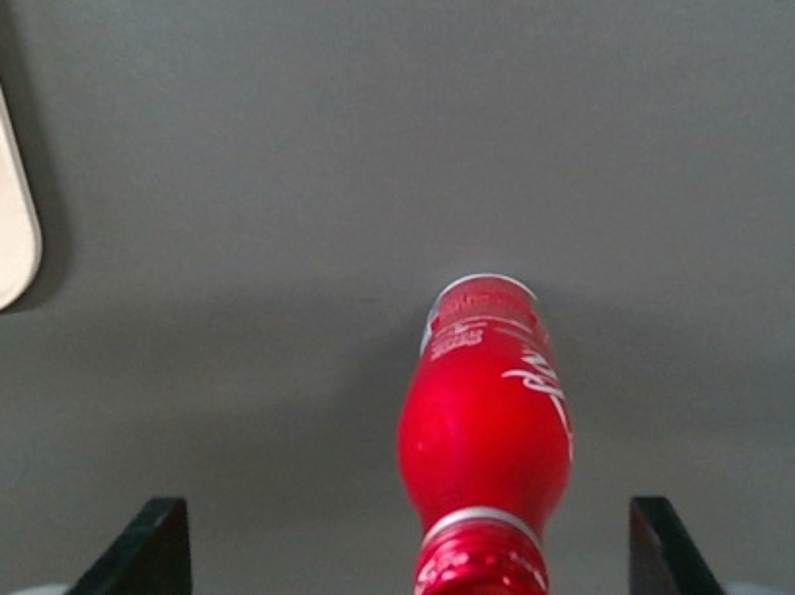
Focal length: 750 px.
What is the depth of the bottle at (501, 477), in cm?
17.9
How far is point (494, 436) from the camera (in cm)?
17.4
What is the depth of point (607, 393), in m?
0.324
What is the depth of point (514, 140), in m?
0.305
